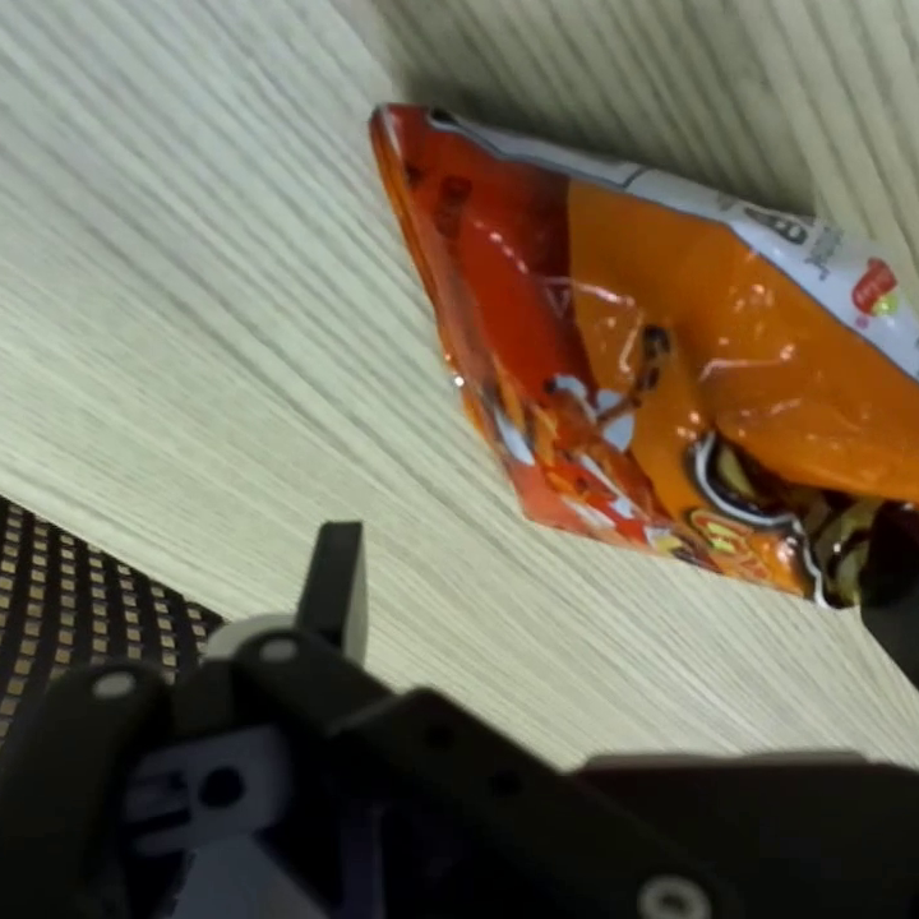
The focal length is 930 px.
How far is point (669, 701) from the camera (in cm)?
35.8
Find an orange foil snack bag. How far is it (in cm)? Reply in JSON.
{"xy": [719, 397], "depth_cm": 13.9}
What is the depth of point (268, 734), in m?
0.106
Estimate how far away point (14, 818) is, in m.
0.086
